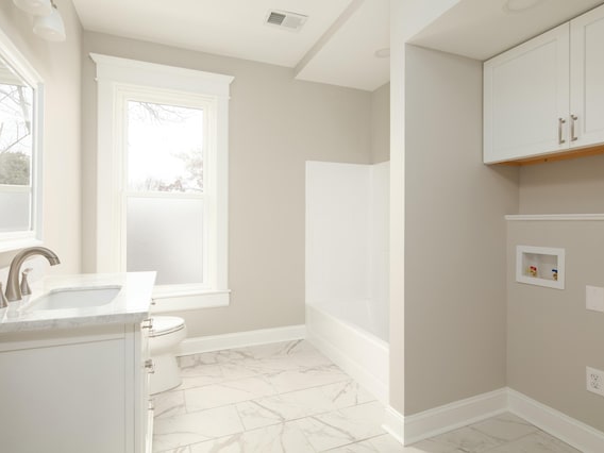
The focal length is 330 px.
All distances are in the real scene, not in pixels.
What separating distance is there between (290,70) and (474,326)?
2715 mm

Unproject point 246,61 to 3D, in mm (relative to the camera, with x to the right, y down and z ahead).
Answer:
(-530, -1554, 3083)

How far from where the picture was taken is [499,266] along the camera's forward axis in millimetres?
2174

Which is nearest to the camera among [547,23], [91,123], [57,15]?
[57,15]

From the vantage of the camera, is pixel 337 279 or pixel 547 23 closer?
pixel 547 23

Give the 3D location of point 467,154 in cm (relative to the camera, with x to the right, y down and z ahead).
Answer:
(100, -44, 206)

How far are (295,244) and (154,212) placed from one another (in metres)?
1.33

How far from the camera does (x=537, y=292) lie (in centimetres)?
206

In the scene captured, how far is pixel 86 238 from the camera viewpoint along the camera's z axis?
2.58 metres

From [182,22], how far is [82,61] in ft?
2.80

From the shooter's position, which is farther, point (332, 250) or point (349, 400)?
point (332, 250)

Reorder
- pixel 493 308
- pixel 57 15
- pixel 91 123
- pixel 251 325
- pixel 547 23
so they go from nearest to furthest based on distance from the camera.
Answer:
pixel 57 15
pixel 547 23
pixel 493 308
pixel 91 123
pixel 251 325

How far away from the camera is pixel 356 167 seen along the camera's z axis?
3.53 m

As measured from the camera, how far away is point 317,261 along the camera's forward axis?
3.37 meters

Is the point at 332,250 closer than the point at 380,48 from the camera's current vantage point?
No

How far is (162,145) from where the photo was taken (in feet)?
9.41

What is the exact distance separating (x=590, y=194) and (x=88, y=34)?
362 centimetres

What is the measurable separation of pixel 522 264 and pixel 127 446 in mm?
2300

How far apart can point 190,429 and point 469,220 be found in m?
2.05

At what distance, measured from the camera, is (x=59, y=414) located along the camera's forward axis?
1054mm

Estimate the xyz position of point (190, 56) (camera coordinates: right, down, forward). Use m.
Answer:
(-0.99, -1.50, 2.89)

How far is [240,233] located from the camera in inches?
120

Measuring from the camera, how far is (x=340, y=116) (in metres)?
3.45
